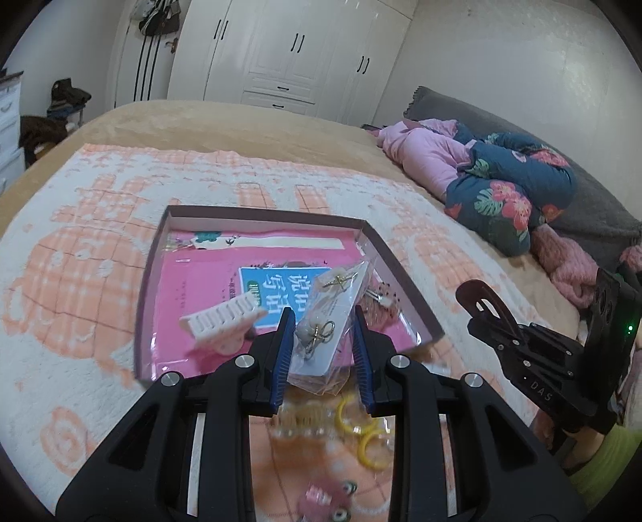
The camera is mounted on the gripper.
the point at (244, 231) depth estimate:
13 inches
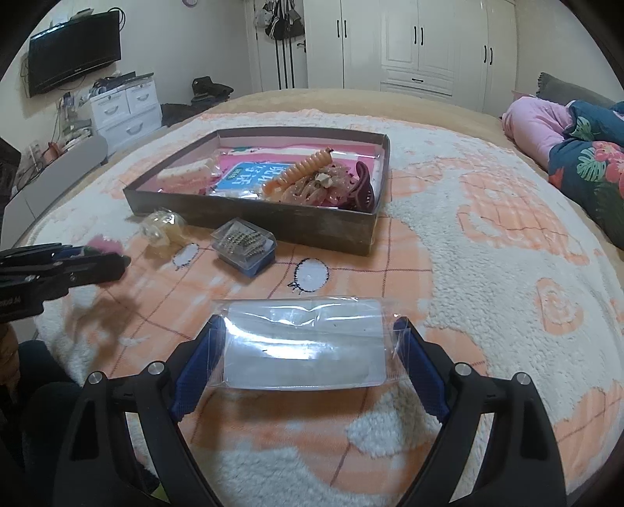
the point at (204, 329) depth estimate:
4 inches
